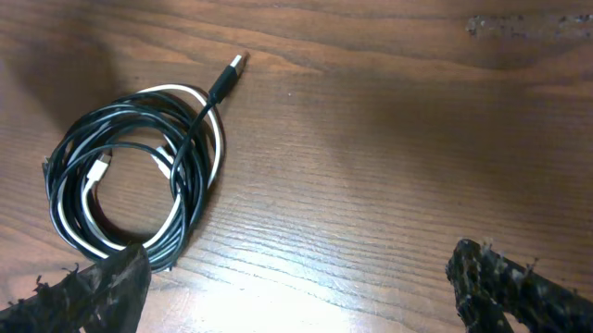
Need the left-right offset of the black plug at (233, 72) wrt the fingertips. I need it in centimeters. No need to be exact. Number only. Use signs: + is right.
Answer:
-5
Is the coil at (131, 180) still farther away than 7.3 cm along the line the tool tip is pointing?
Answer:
yes
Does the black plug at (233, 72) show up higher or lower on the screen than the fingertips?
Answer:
higher
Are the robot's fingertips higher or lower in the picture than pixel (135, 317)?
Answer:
higher
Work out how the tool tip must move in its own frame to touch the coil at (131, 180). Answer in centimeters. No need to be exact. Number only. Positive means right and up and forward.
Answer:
[-14, -5, 15]
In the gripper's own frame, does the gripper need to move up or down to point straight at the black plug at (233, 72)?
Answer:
up
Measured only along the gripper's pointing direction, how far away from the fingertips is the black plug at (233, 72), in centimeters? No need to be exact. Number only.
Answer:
17
